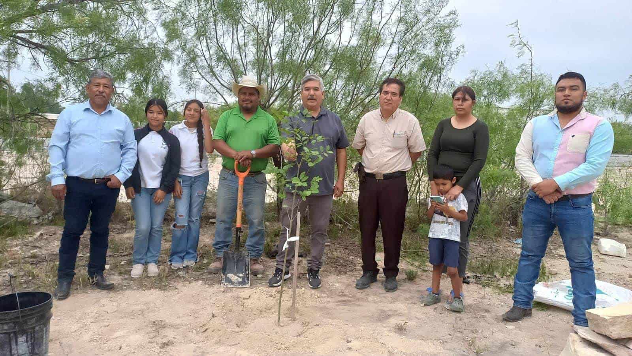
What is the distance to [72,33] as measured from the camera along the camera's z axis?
489 cm

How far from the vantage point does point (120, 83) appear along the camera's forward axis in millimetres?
5699

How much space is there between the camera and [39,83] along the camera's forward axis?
5.33 m

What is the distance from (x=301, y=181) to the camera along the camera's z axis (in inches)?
140

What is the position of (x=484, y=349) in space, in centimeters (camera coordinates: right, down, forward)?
(128, 129, 321)

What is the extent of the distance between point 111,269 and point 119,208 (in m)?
2.53

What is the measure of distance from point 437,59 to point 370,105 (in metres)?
1.21

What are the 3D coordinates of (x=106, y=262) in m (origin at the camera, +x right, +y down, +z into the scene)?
(-2.43, 0.98, 4.93)

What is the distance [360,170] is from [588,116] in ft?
6.76

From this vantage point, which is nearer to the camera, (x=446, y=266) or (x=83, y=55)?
(x=446, y=266)

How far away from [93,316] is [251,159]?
200cm

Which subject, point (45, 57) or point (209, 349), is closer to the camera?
point (209, 349)

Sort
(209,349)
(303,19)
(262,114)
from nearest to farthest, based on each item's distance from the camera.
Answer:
1. (209,349)
2. (262,114)
3. (303,19)

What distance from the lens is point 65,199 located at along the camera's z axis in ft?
12.7

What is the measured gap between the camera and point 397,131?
4227 millimetres

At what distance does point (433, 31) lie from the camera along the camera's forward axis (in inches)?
251

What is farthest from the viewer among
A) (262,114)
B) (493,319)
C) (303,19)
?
(303,19)

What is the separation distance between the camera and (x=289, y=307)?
3.85 m

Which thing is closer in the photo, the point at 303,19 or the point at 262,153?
the point at 262,153

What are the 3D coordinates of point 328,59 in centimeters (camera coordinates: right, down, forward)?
(19, -178, 636)

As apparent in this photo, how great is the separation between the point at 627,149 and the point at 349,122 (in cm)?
614

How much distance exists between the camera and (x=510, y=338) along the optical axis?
3422mm

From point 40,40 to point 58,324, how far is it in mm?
3269
